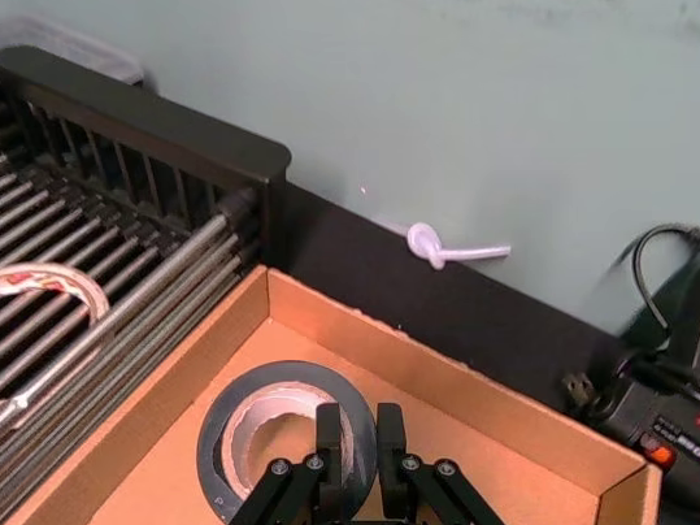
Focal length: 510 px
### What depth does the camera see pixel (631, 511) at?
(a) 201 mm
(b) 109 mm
a

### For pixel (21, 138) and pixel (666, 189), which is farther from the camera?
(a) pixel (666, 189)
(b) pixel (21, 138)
b

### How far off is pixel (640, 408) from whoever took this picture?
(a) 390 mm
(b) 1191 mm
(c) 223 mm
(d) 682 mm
c

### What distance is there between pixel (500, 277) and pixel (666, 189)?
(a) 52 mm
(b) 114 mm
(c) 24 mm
b

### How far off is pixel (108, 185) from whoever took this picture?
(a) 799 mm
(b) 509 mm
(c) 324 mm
c

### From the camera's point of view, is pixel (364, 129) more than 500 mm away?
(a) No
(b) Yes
a

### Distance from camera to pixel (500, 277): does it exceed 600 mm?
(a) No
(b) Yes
a

